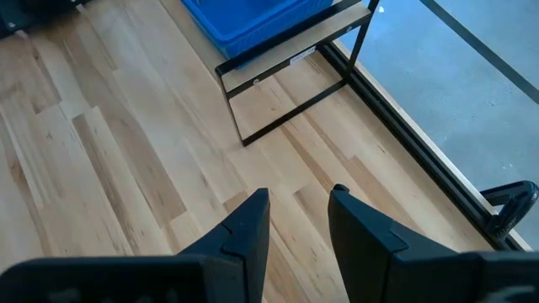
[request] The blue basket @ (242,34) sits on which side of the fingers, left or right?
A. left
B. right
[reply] A.
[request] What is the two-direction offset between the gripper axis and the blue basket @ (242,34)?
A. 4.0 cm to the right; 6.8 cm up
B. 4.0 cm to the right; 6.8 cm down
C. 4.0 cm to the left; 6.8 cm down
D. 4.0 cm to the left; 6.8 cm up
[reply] D.
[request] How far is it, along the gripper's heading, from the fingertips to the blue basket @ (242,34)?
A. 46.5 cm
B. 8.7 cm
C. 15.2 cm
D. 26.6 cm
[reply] C.
